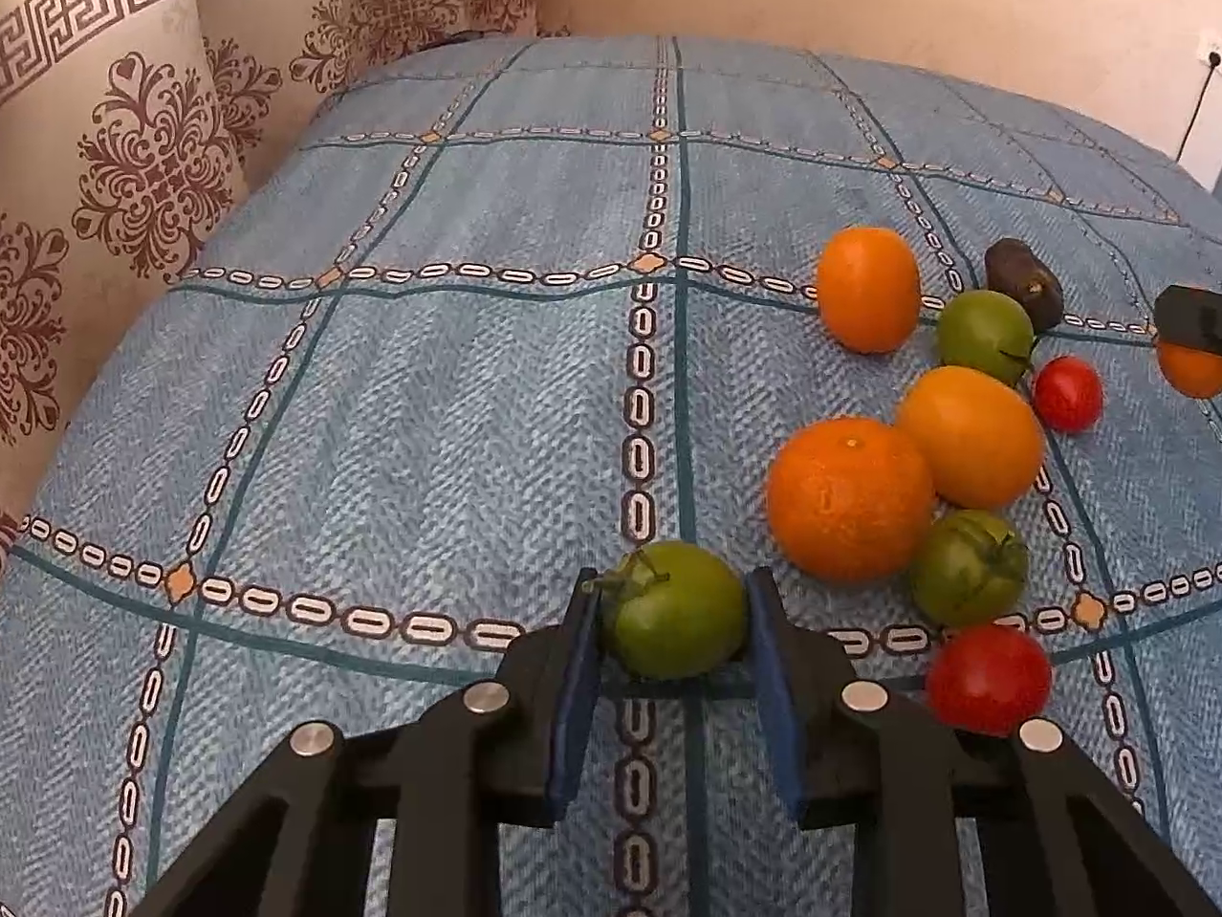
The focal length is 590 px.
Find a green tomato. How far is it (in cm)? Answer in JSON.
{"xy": [670, 607], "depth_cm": 10.3}
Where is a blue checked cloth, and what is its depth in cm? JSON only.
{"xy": [393, 426], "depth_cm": 15.4}
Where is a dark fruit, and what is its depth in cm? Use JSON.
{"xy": [1022, 281], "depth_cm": 19.5}
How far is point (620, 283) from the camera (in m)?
0.196
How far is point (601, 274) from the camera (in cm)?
20.0
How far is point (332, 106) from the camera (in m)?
0.316
